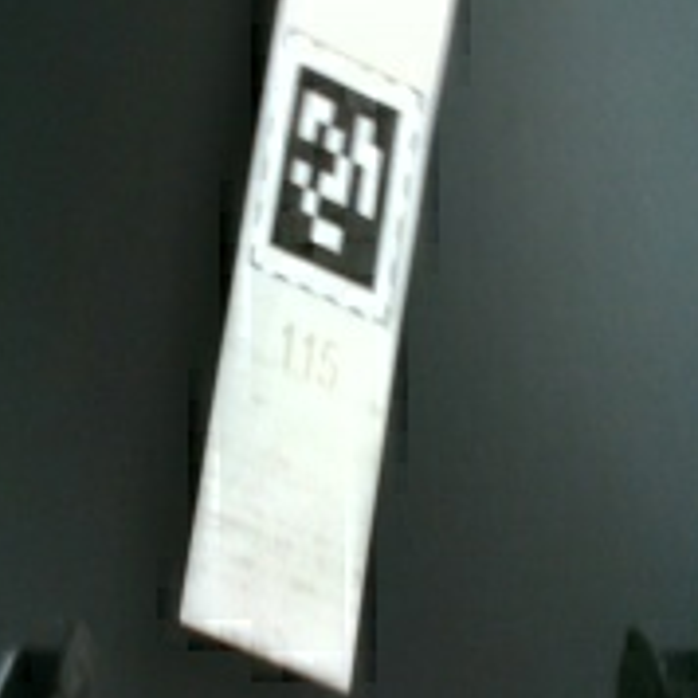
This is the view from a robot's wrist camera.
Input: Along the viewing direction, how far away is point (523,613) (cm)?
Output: 14.2 cm
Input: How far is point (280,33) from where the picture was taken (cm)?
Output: 11.3 cm
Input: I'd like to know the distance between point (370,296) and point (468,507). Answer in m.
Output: 0.046 m
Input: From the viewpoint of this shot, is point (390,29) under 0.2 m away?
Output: Yes
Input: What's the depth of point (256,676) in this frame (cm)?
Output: 13.6 cm
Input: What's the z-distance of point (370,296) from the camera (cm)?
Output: 11.3 cm
